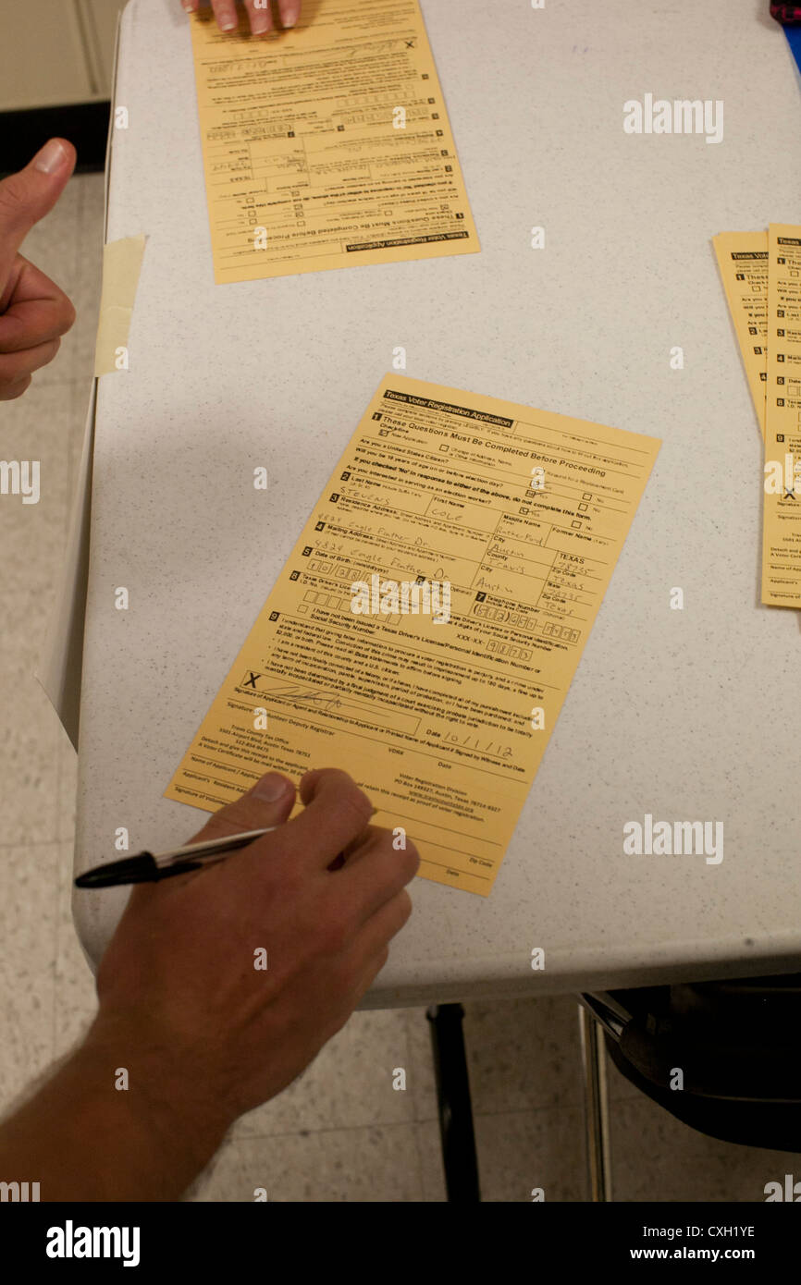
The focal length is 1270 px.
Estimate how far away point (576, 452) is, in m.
0.608
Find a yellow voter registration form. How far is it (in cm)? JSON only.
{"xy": [467, 636], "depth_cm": 56.5}
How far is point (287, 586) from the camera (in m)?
0.581
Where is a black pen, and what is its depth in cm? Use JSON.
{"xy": [167, 861], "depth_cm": 47.9}
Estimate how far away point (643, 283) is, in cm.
65.9
